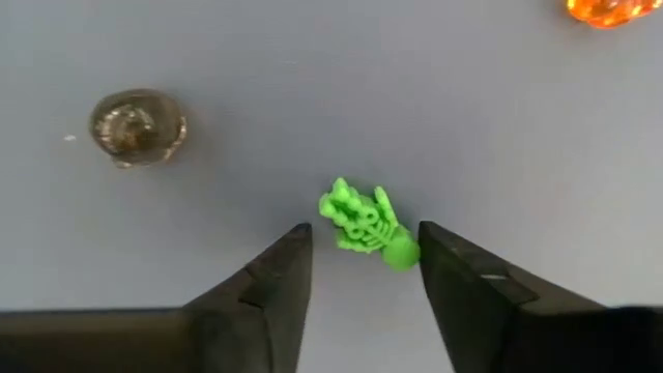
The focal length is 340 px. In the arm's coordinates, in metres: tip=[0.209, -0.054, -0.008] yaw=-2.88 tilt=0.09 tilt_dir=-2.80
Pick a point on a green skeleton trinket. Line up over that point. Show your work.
Green skeleton trinket: at (365, 225)
Spot straight below the gripper: (363, 241)
Error right in the picture: about -0.001 m
Error up in the picture: about 0.011 m
Picture right, in the arm's axes = (cos(yaw), sin(yaw)) = (cos(-2.88), sin(-2.88)) = (-0.966, -0.259)
Picture up, in the arm's axes = (-sin(yaw), cos(yaw)) = (0.259, -0.966)
Move = error right * picture right + error up * picture up = -0.001 * (-0.966, -0.259) + 0.011 * (0.259, -0.966) = (0.004, -0.010) m
Goal = tip + move = (0.209, -0.054) + (0.004, -0.010) = (0.213, -0.064) m
Length of the move = sqrt(0.004^2 + (-0.010)^2) = 0.011 m
Lined up to begin with (within 0.02 m)? 0.011 < 0.02, so yes
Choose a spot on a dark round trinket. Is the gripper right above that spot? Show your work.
Dark round trinket: at (139, 125)
Spot straight below the gripper: (363, 241)
Error right in the picture: about -0.058 m
Error up in the picture: about 0.040 m
Picture right, in the arm's axes = (cos(yaw), sin(yaw)) = (cos(-2.88), sin(-2.88)) = (-0.966, -0.259)
Picture up, in the arm's axes = (-sin(yaw), cos(yaw)) = (0.259, -0.966)
Move = error right * picture right + error up * picture up = -0.058 * (-0.966, -0.259) + 0.040 * (0.259, -0.966) = (0.066, -0.024) m
Goal = tip + move = (0.209, -0.054) + (0.066, -0.024) = (0.275, -0.078) m
Length of the move = sqrt(0.066^2 + (-0.024)^2) = 0.070 m
Lined up (within 0.02 m)? 0.070 >= 0.02, so no
